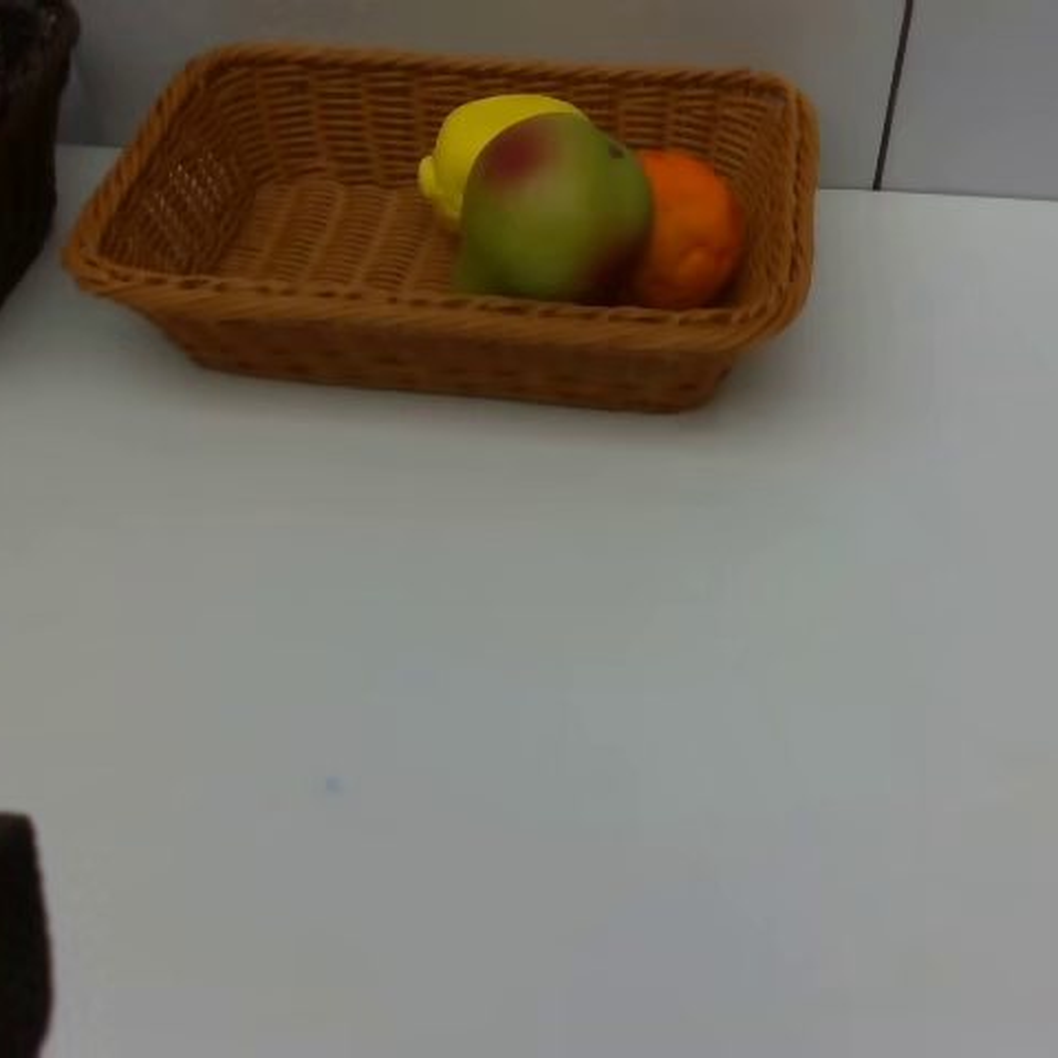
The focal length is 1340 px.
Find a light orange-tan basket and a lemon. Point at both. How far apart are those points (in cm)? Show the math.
Light orange-tan basket: at (428, 351), depth ≈ 55.3 cm
Lemon: at (483, 128), depth ≈ 59.9 cm
Gap in the image plane ≈ 10.7 cm
Depth gap = 59.9 - 55.3 = 4.6 cm
Distance = sqrt(gap in the image plane^2 + depth gap^2) = sqrt(10.7^2 + 4.6^2) = 11.6 cm
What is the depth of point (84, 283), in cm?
53.8
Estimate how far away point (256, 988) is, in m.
0.401
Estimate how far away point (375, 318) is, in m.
0.526
